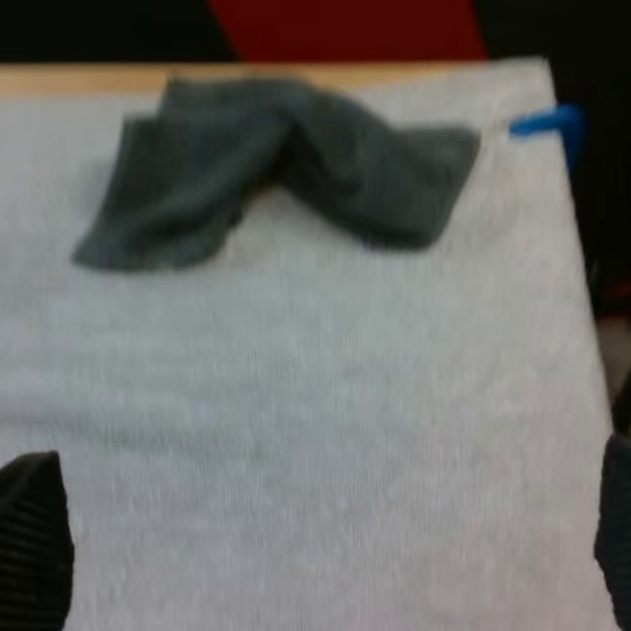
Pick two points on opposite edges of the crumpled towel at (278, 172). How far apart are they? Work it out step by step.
True size: about 25.4 cm
Opposite edges: (113, 175), (469, 169)
Size in the image = sqrt((469 - 113)^2 + (175 - 169)^2) = 356 px
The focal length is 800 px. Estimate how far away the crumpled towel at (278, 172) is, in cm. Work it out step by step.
Depth = focal length * true size / size in the image = 800 * 25.4 / 356 = 57.1 cm
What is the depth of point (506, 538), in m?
0.439
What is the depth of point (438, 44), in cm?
92.6
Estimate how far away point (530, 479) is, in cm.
45.7
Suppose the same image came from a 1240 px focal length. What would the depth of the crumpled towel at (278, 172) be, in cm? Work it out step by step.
Depth = focal length * true size / size in the image = 1240 * 25.4 / 356 = 88.5 cm
